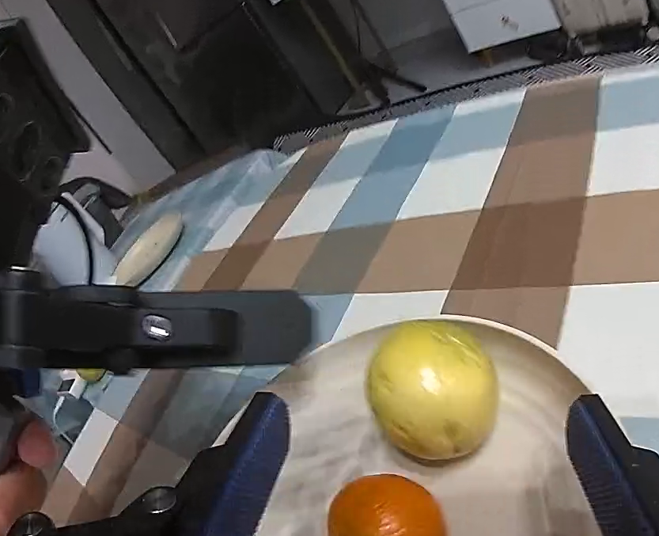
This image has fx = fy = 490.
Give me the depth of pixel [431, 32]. 196.2 cm
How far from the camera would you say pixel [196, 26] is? 192.2 cm
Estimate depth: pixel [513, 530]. 13.9 cm
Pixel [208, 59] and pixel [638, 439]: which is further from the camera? pixel [208, 59]
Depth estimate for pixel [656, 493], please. 6.5 cm
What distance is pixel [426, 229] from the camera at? 30.0 cm
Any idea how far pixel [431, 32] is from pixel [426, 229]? 199.0 cm
